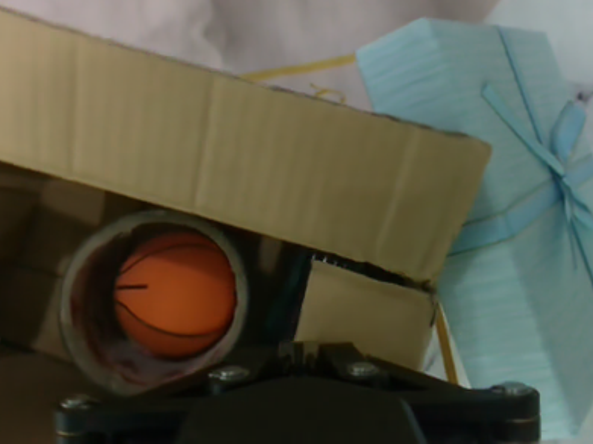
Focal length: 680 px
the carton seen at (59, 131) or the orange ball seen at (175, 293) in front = The carton
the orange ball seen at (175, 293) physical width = 5.5 cm
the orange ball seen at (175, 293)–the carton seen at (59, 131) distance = 11.7 cm
